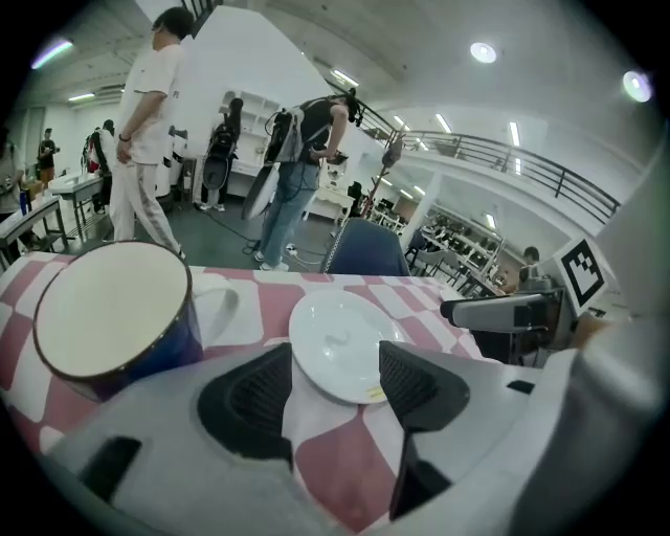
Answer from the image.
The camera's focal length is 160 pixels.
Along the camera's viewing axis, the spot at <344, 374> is 0.139 m out.
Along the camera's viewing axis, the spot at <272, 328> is 0.152 m out.
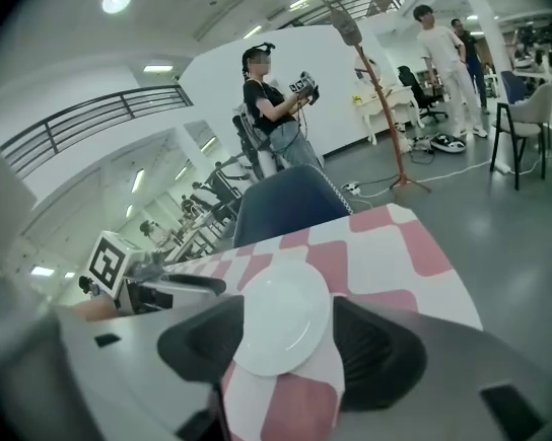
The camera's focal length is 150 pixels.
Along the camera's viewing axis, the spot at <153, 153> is 3.241 m out.
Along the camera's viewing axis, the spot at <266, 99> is 0.876 m out.
